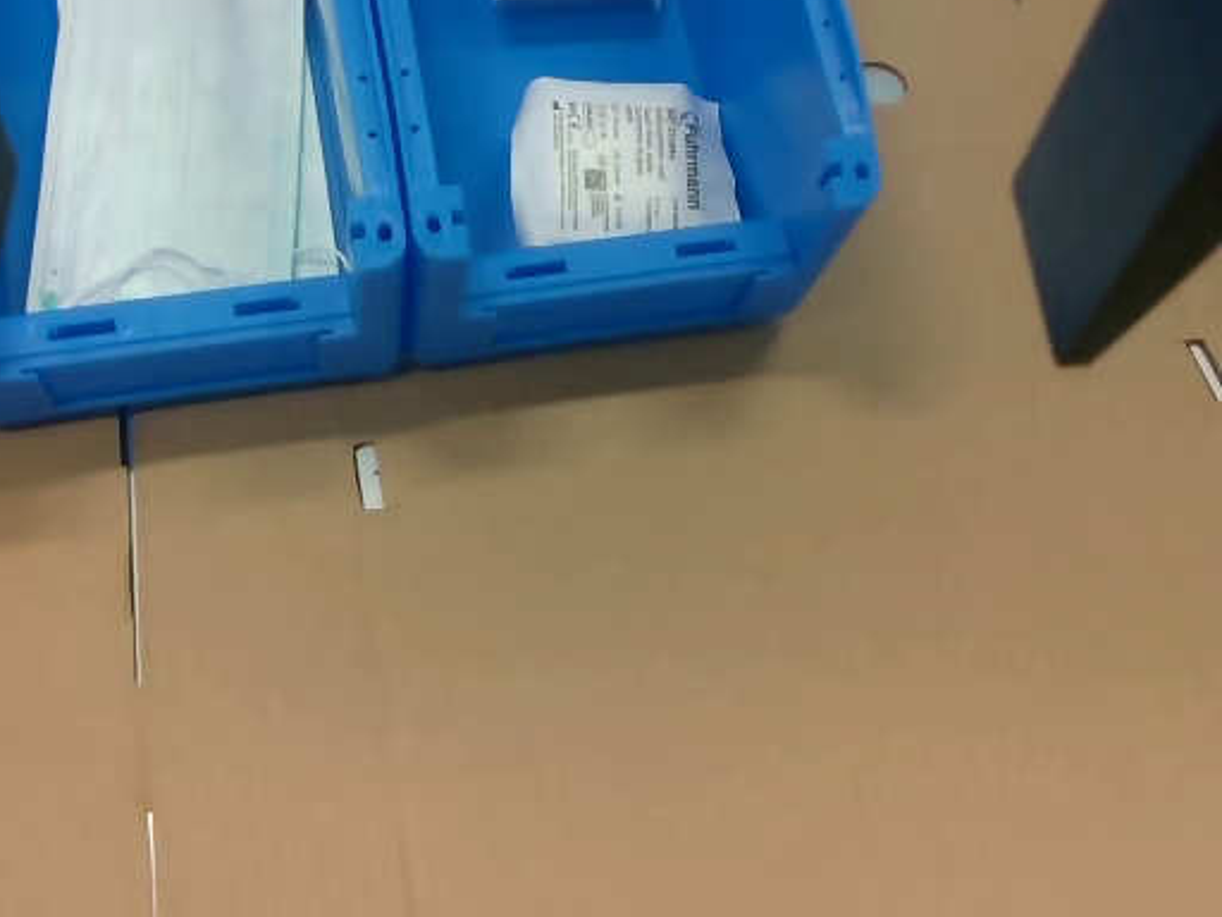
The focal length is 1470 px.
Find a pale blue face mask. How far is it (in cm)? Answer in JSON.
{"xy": [173, 103], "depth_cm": 56.5}
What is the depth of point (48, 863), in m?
0.440
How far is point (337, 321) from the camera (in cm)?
48.7
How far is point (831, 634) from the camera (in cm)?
49.1
